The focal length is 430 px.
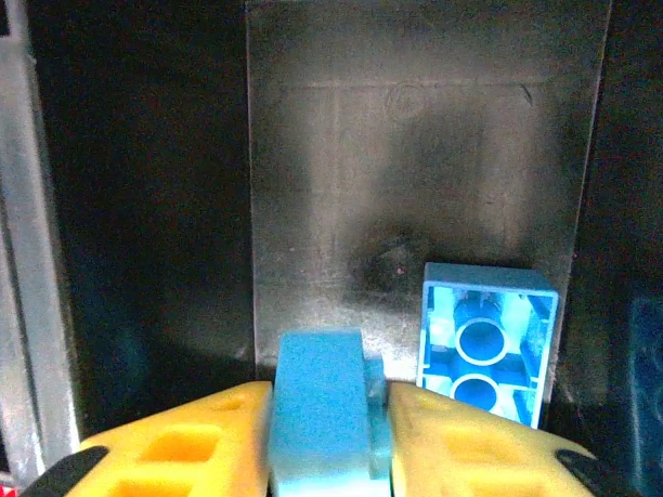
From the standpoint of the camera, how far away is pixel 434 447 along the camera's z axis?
0.213ft

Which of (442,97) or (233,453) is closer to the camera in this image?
(233,453)

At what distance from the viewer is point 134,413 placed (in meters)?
0.090

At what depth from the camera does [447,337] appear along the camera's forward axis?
11.8 centimetres

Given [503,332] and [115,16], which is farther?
[503,332]

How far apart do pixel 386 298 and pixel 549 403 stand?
5.8 centimetres

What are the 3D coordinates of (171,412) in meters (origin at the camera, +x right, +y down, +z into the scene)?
(-0.029, 0.029, 0.075)

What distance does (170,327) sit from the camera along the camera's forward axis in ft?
0.332

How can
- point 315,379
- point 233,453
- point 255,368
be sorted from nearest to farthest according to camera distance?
point 233,453, point 315,379, point 255,368

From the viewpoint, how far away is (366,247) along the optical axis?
133 millimetres

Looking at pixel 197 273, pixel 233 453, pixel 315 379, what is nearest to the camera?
pixel 233 453

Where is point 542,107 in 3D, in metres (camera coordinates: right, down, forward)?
(0.056, -0.038, 0.114)

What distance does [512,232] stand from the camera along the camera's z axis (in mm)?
122

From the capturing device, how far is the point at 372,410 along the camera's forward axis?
8.7 cm

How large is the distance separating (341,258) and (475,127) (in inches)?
2.15

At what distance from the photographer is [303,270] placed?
0.139 meters

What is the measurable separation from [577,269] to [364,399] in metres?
0.074

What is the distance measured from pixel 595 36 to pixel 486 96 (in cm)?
2.8

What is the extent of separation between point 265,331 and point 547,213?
9.6 cm

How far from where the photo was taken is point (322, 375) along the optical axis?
90mm

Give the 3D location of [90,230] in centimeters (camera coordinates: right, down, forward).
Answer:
(-4.3, -0.3, 7.5)

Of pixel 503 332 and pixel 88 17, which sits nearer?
pixel 88 17

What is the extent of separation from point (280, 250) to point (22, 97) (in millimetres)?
86
